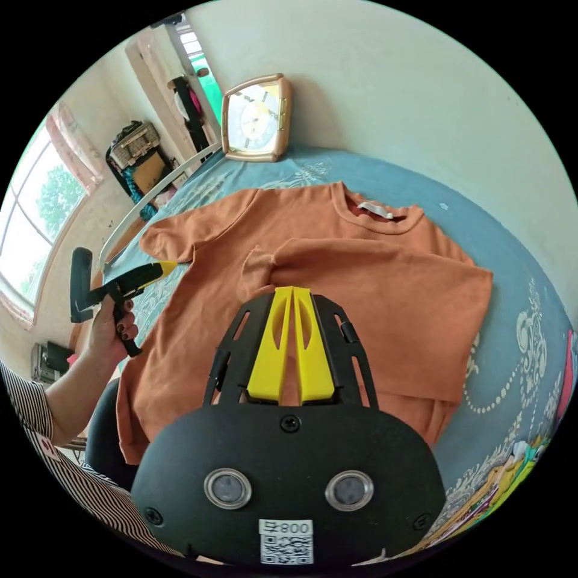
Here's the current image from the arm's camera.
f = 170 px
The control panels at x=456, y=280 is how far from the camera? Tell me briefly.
I can't find the control panels in this picture.

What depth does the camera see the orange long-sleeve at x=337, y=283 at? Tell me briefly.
The distance between the lens and the orange long-sleeve at x=337, y=283 is 303 mm.

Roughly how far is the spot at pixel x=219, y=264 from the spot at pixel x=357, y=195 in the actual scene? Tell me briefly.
From the spot at pixel x=219, y=264 to the spot at pixel x=357, y=195 it is 405 mm.

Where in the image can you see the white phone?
I can't tell, because I don't see any white phone.

